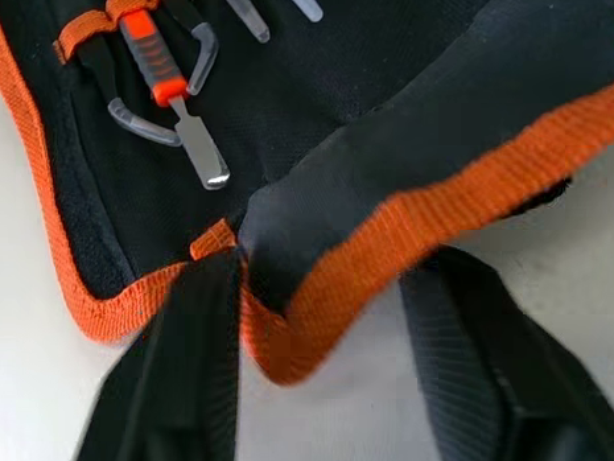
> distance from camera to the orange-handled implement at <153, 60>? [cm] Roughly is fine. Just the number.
15
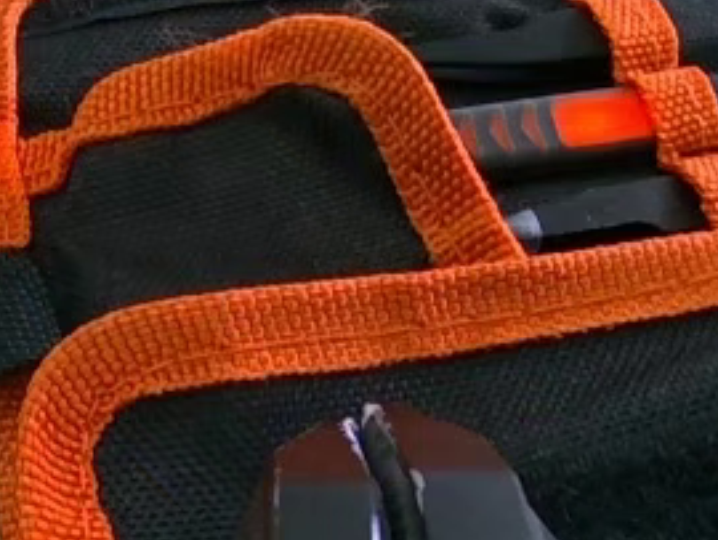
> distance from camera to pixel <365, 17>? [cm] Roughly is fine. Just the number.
16
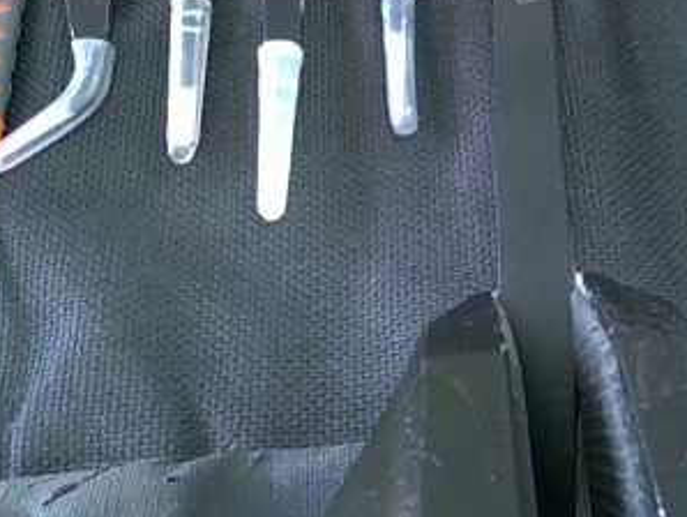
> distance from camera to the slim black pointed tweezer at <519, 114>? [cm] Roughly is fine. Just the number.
12
